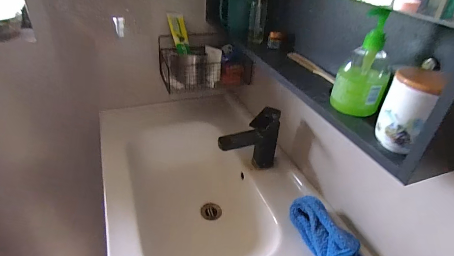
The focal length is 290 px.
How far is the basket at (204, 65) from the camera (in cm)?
93.7
